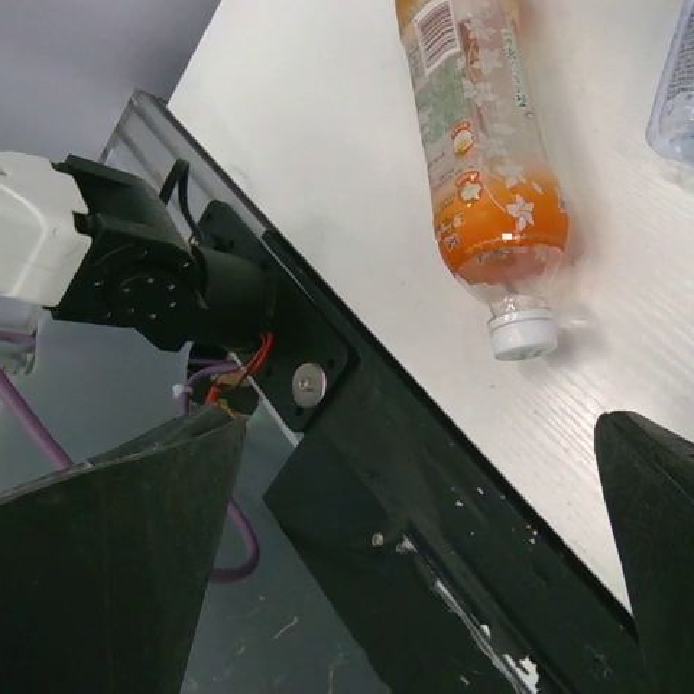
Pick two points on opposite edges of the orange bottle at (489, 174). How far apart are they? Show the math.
Actual size ≈ 5.7 cm
Endpoints: (429, 185), (549, 164)
Size in pixels = √((549 - 429)² + (185 - 164)²) = 122 px
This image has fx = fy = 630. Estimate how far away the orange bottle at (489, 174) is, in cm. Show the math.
Depth = focal length × actual size / size in pixels = 630 × 5.7 / 122 = 29.4 cm
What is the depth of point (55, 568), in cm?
7.6
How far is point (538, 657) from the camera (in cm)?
30.3
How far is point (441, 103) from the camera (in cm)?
30.2
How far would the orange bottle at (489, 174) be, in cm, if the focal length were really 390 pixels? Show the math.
Depth = focal length × actual size / size in pixels = 390 × 5.7 / 122 = 18.2 cm
